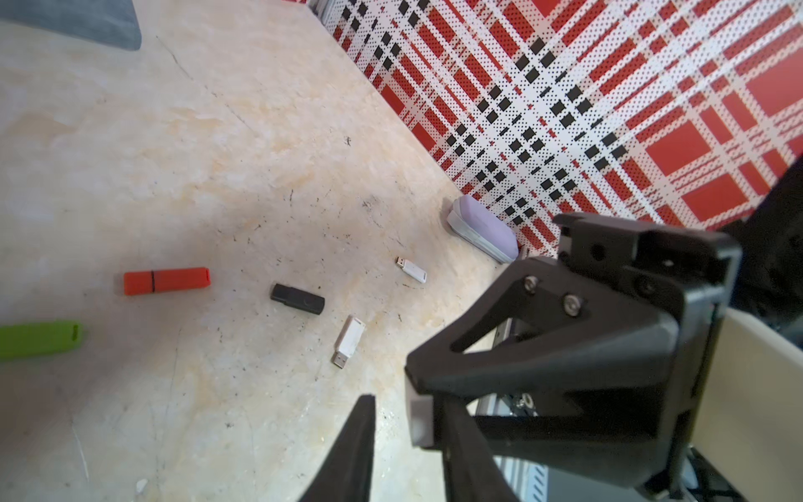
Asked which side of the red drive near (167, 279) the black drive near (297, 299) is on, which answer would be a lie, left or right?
left
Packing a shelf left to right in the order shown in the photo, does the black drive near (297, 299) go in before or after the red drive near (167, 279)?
after
